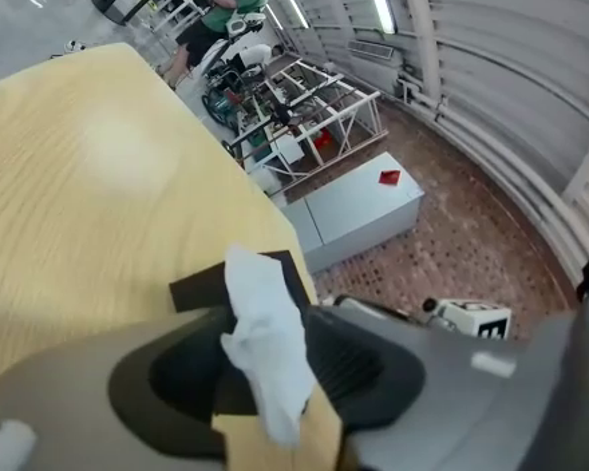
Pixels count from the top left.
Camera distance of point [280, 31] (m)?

4.06

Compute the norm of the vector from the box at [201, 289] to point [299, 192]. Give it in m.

2.62

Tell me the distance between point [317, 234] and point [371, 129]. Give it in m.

1.88

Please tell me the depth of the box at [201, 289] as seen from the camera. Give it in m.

0.14

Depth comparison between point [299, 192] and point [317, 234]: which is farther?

point [299, 192]

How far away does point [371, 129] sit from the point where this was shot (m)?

2.47

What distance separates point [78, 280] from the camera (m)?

0.08

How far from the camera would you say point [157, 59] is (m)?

1.58

